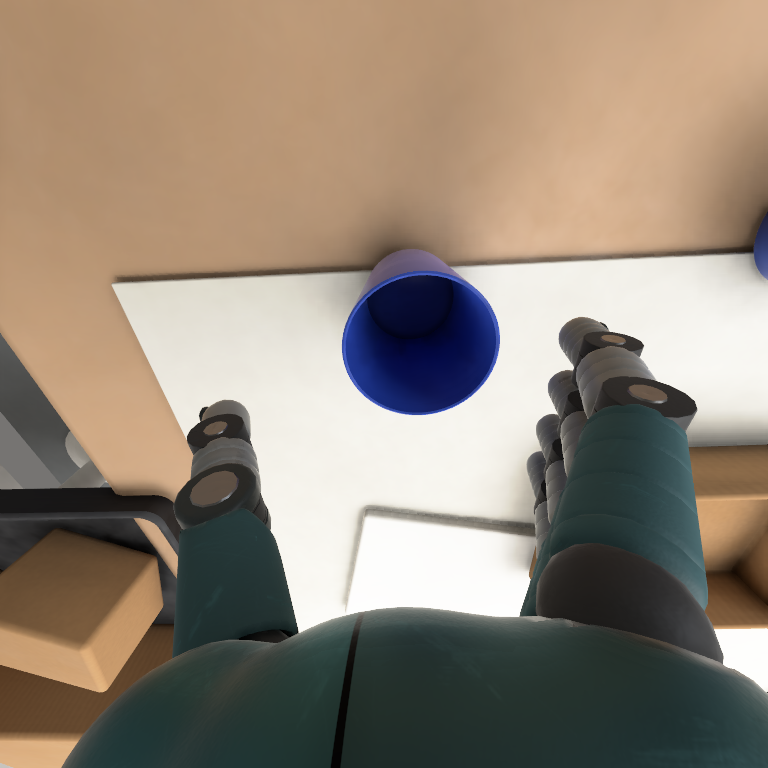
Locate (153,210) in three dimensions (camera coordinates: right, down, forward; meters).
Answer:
(-0.176, -0.133, 0.240)

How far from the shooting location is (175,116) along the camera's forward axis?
0.692 ft

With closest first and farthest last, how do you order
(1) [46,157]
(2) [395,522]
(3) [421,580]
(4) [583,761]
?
(4) [583,761] → (1) [46,157] → (2) [395,522] → (3) [421,580]

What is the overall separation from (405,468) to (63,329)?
0.363 metres

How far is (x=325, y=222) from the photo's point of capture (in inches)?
9.52

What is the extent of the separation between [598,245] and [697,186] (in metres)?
0.069

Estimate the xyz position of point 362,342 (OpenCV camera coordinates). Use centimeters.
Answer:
(-1.5, -2.8, 21.5)

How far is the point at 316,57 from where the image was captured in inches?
7.67

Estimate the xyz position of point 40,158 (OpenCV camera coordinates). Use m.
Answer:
(-0.246, -0.161, 0.224)

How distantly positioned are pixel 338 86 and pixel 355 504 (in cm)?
39.8

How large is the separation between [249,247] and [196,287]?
0.189 feet

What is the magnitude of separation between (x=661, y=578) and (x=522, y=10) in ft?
0.938

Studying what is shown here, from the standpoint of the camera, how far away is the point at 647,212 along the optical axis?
0.234 metres

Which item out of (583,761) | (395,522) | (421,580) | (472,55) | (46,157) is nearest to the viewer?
(583,761)

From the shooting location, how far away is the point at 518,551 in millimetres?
420

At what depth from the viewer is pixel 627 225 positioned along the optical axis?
239 mm

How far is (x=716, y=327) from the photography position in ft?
0.891

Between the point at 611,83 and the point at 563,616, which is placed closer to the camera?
the point at 563,616

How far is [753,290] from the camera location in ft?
0.837

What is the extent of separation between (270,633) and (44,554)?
611 millimetres

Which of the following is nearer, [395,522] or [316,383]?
[316,383]

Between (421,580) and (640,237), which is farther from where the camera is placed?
(421,580)

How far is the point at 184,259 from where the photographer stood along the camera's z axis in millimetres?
258
